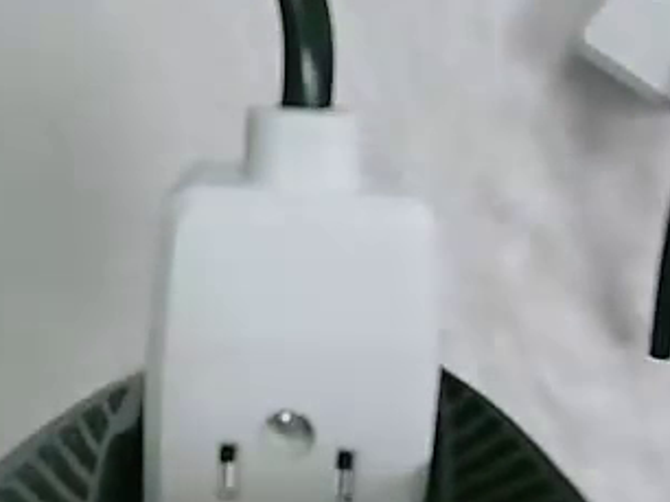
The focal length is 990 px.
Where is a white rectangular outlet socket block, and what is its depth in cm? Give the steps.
Location: (296, 316)
Edges: (150, 363), (436, 382)
Apparent size = √((436 - 150)² + (382 - 363)²) = 287 px
Actual size ≈ 3.1 cm
Distance from the camera = focal length · actual size / apparent size = 990 · 3.1 / 287 = 10.7 cm
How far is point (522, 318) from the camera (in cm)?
22.0
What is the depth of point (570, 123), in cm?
20.9
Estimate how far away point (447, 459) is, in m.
0.111
